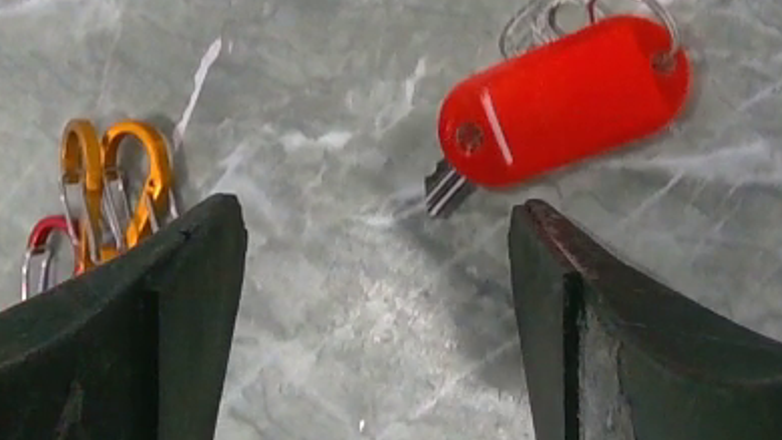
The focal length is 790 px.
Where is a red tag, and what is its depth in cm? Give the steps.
Location: (596, 91)
Edges: (444, 150), (685, 54)
Apparent size = √((685 - 444)² + (150 - 54)²) = 259 px
Real size ≈ 4.7 cm
Distance from the camera = focal length · real size / apparent size = 790 · 4.7 / 259 = 14.3 cm
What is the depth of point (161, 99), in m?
0.201
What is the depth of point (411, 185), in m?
0.166
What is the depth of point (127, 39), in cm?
20.6
